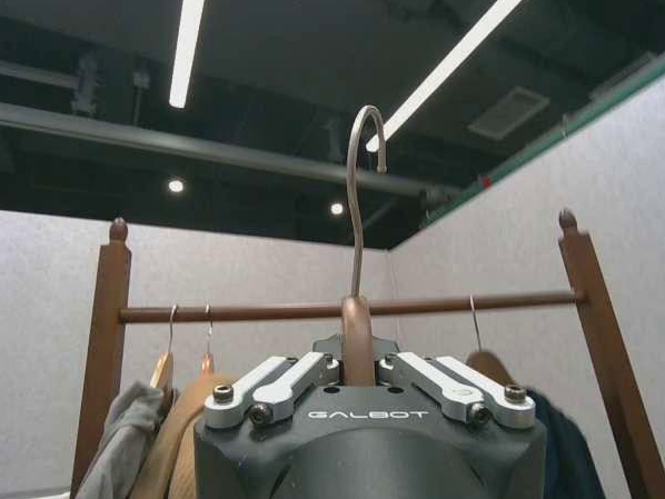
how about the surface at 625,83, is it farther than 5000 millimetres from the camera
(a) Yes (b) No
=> (b)
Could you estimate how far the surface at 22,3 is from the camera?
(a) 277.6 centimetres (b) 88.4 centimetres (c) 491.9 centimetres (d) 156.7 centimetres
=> (a)
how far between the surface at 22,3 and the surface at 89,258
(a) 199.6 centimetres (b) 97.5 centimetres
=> (a)
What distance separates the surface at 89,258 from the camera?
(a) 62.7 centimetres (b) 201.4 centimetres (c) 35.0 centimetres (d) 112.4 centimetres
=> (b)
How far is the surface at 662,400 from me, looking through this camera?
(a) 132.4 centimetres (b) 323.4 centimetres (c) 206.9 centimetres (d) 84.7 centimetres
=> (a)
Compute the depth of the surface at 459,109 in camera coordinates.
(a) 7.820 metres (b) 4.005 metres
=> (b)
